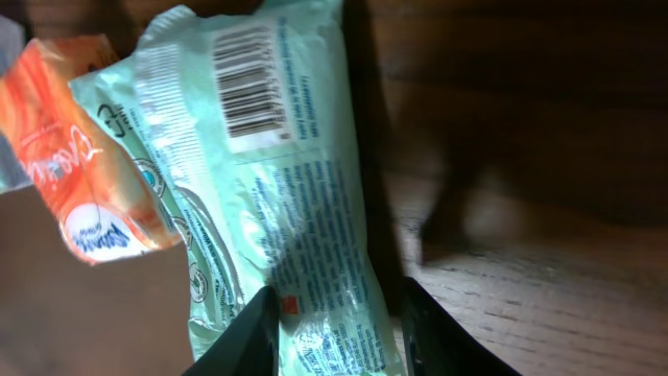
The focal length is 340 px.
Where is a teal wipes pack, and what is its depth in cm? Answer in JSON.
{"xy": [231, 83], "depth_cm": 7.4}
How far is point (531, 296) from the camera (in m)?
0.093
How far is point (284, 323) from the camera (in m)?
0.092
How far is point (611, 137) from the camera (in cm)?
7.2
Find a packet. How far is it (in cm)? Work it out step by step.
Position in the image: (117, 226)
Edge pixels: (40, 40), (116, 258)
Size in pixels = √((116 − 40)² + (258 − 40)²) = 231 px
Physical size ≈ 7.3 cm
Depth = focal length × physical size ÷ size in pixels = 340 × 7.3 ÷ 231 = 10.7 cm
